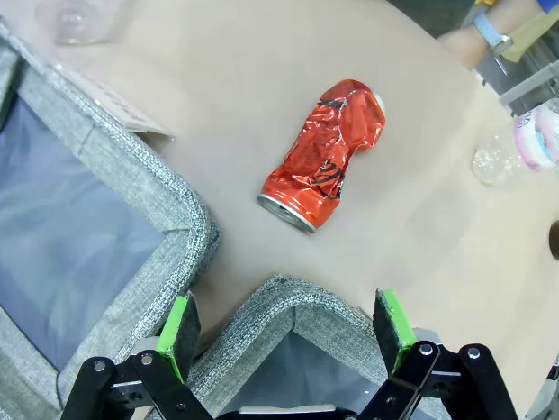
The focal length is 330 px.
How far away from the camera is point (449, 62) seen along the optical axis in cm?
32.1

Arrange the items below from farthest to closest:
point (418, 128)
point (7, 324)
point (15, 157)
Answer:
point (418, 128), point (15, 157), point (7, 324)

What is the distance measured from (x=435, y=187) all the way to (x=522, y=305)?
0.187 metres

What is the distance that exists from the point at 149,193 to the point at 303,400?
19.7cm

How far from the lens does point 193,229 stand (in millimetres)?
155

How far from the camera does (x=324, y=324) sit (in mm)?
233

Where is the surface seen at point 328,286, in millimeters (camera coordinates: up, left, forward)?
(-63, -40, 261)

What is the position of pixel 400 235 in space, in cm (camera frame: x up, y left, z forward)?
(-2.3, -10.8, 27.8)

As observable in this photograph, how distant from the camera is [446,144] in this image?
0.987 feet

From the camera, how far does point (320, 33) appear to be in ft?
0.974

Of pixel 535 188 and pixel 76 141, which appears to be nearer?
pixel 76 141

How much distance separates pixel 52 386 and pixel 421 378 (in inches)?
10.88

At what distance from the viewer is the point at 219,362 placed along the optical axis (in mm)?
154

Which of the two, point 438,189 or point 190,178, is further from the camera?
point 438,189

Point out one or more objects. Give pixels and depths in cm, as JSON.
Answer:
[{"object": "crushed red can", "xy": [324, 155], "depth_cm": 23.3}, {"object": "small pink-labelled bottle", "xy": [542, 136], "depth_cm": 20.4}]

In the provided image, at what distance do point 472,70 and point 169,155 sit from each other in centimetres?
36.0

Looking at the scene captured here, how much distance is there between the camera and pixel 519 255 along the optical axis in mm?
300

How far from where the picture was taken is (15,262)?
0.216 m
